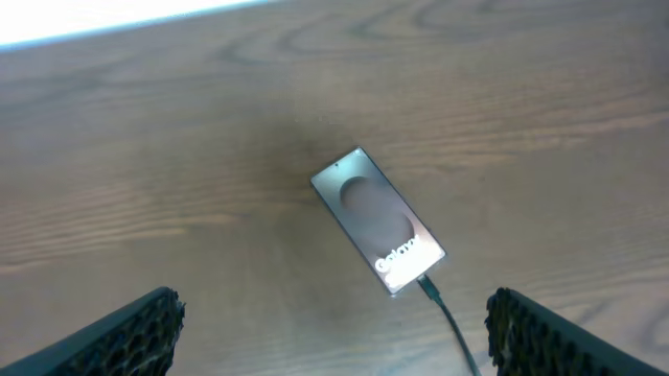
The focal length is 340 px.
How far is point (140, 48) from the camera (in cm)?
49.3
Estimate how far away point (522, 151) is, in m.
0.42
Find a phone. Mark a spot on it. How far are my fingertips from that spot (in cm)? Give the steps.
Where the fingertips would meet: pixel (333, 308), depth ≈ 9.5 cm
Phone: pixel (398, 245), depth ≈ 36.9 cm
Forward = object depth - fingertip depth = 36.9 - 9.5 = 27.4 cm
Right of the fingertips ≈ 6.8 cm
Down from the fingertips ≈ 2.9 cm
Total distance = √(forward² + right² + down²) = √(27.4² + 6.8² + 2.9²) = 28.4 cm
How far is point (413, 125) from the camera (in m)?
0.43
